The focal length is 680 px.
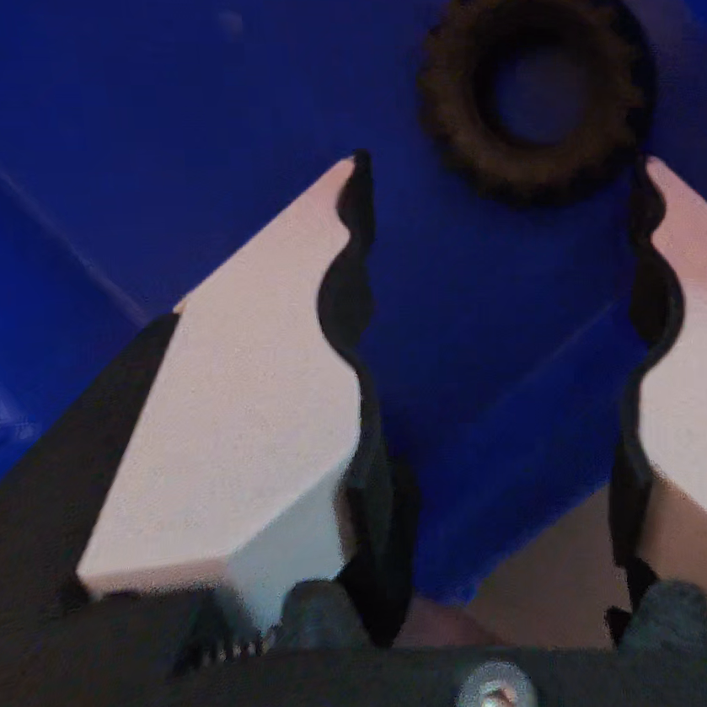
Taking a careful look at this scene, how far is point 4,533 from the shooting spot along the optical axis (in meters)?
0.078

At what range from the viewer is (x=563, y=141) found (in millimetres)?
149

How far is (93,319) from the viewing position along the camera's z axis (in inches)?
9.27

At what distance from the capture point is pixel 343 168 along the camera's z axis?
0.123 meters

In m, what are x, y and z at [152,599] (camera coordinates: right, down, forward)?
(-0.016, 0.020, 0.070)

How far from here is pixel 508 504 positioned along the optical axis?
160 millimetres

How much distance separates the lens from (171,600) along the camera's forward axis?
0.229 ft

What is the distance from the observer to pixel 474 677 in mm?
56

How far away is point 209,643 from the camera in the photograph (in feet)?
0.231

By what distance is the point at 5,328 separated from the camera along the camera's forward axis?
21.7 cm
